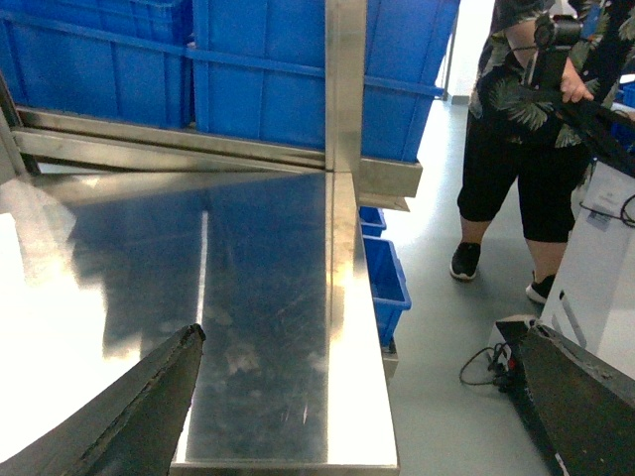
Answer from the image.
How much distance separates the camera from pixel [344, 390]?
That's 317 mm.
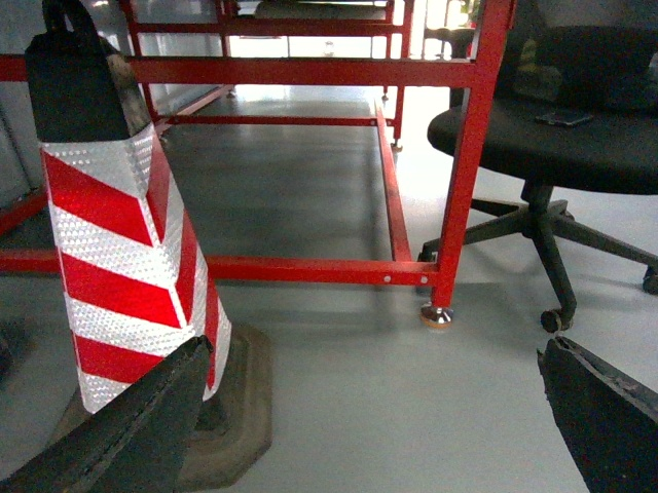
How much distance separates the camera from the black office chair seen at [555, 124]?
That's 920 mm.
